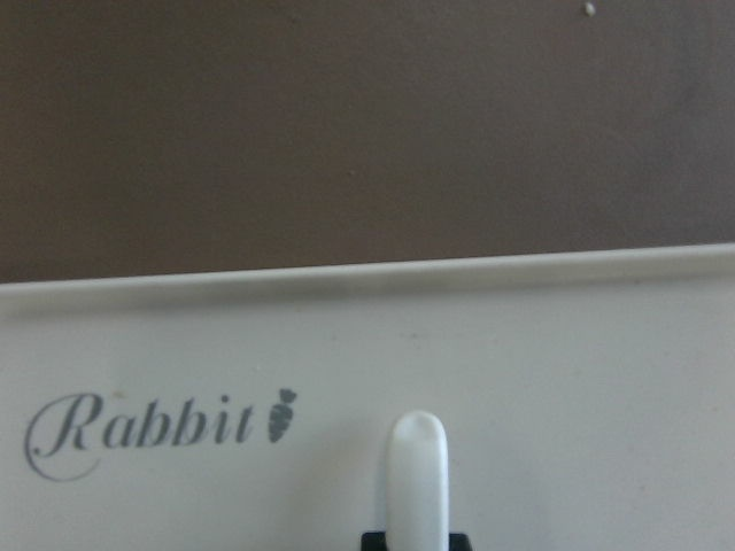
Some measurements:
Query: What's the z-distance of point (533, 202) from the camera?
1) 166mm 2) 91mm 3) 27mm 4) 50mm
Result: 1) 166mm
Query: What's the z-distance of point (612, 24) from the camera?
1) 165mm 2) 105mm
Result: 1) 165mm
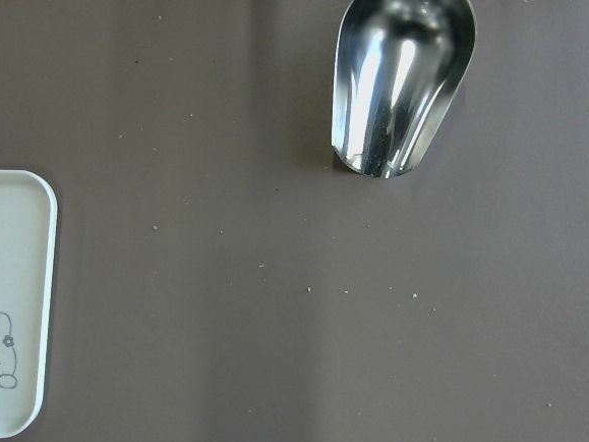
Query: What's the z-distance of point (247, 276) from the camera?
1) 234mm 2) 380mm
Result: 2) 380mm
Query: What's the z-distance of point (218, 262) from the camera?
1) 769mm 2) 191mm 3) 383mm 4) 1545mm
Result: 3) 383mm
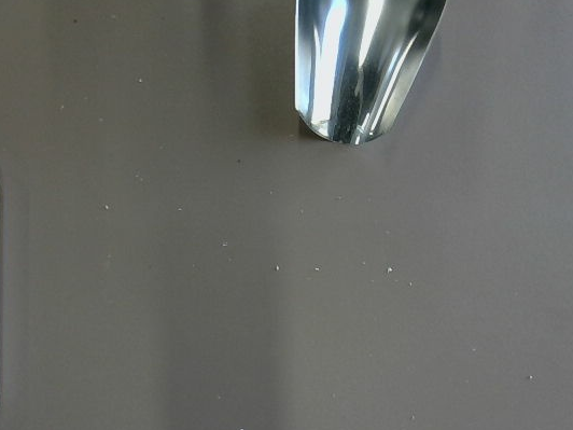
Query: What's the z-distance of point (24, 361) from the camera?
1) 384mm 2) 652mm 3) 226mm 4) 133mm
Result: 1) 384mm
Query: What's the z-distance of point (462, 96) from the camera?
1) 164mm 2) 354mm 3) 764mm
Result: 2) 354mm
